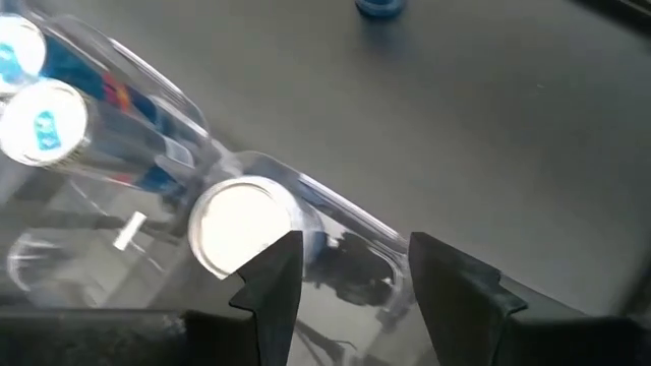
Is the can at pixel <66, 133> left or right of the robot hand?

The can at pixel <66, 133>? left.

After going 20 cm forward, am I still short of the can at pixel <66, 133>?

Nope

